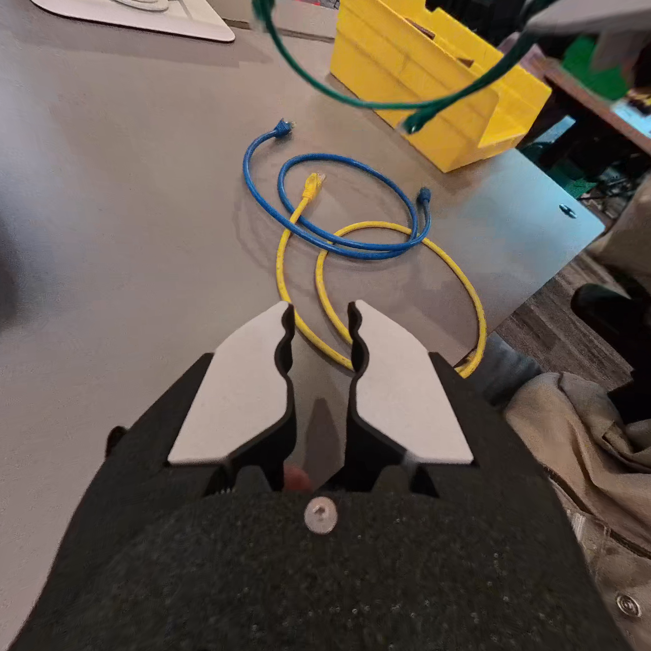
how far away is the surface at (55, 316) from the camera in this shot
Measure in millimeters. Number only. -> 157
Of the two, the surface at (331, 352) and the surface at (262, 438), which is closest to the camera? -> surface at (262, 438)
I need to know if the surface at (84, 403) is closer than 60 millimetres to the camera. Reply YES or NO. -> NO
Identify whichever of the surface at (647, 562) and the surface at (494, 253) lies farther from the camera. -> surface at (494, 253)
Tell me the distance from the viewpoint to the surface at (426, 199). Measure in millimeters. Number only. -> 325
From the surface at (331, 352), how far is the surface at (494, 253), in millimeters? Number only. -> 272
